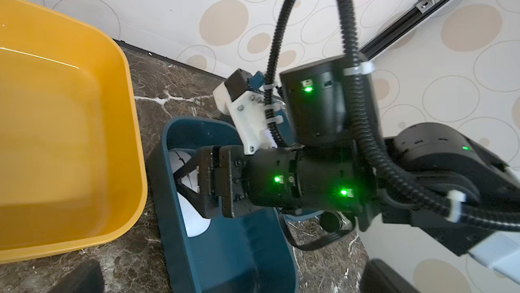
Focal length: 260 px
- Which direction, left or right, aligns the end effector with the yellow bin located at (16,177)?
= left
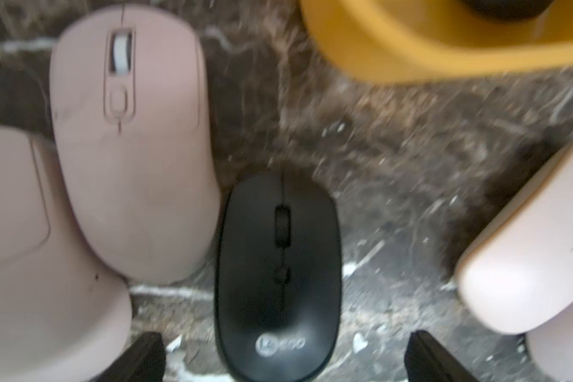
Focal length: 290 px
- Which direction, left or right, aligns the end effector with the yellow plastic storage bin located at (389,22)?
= right
